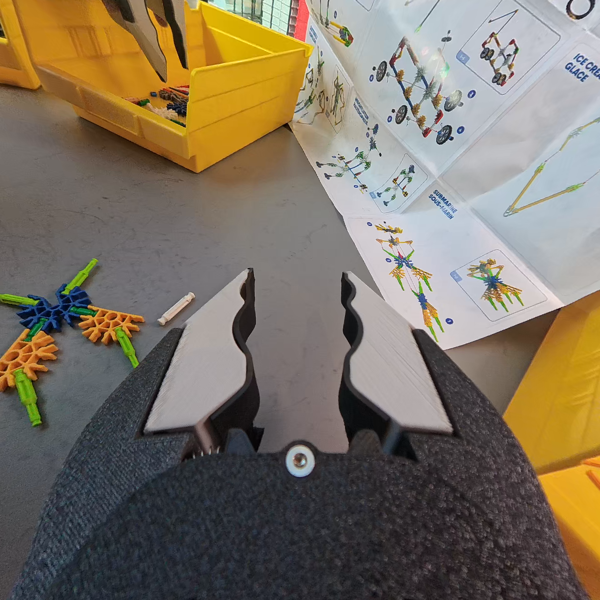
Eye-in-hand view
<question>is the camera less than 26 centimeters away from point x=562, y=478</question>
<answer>Yes</answer>
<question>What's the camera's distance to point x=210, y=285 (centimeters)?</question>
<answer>21.8 centimeters</answer>
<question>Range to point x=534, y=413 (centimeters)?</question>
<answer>16.5 centimeters</answer>
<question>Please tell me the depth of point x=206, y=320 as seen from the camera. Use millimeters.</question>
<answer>96 millimeters</answer>
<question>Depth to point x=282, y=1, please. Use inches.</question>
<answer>151.5 inches</answer>
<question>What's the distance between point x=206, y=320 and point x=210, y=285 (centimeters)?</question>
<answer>13.0 centimeters</answer>
